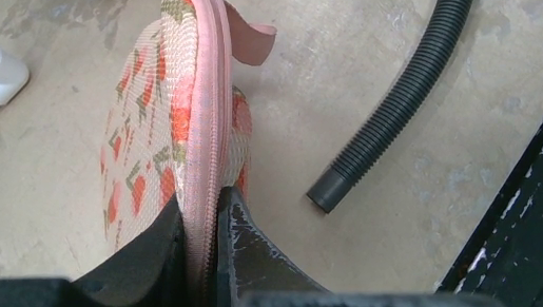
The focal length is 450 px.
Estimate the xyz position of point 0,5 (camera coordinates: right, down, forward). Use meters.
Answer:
(-0.326, -0.177, 0.506)

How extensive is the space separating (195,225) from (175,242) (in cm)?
1.4

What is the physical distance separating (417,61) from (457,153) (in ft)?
0.239

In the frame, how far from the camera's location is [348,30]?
15.21 inches

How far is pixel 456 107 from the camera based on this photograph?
34.9 cm

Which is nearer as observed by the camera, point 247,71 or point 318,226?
point 318,226

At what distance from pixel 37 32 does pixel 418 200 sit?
16.85 inches

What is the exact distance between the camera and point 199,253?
10.6 cm

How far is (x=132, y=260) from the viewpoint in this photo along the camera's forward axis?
0.285 feet

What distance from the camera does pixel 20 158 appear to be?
1.441ft

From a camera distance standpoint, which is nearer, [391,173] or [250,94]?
[391,173]

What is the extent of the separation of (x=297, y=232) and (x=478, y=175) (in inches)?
5.34

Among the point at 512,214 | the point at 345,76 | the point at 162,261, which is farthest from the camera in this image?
the point at 345,76

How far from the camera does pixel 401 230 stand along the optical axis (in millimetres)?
338

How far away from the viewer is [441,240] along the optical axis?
33.0 cm

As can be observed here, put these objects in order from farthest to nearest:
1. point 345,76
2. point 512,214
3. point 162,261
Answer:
point 345,76, point 512,214, point 162,261

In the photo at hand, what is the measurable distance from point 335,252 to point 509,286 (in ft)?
0.368

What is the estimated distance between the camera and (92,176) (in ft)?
1.355

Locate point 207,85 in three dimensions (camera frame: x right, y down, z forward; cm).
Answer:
(-1.9, -1.9, 12.8)

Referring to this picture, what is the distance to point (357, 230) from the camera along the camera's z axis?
0.345 meters

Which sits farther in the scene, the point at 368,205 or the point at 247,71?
the point at 247,71

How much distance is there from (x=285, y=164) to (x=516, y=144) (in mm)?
167

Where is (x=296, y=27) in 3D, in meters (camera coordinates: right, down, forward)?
(0.022, -0.111, 0.399)
